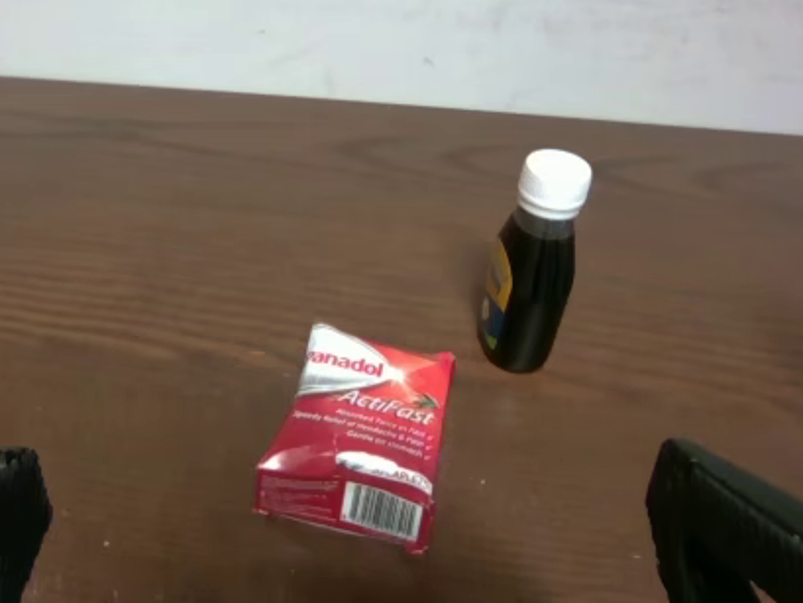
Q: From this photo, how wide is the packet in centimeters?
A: about 6.2 centimeters
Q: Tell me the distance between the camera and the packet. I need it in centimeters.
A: about 24.2 centimeters
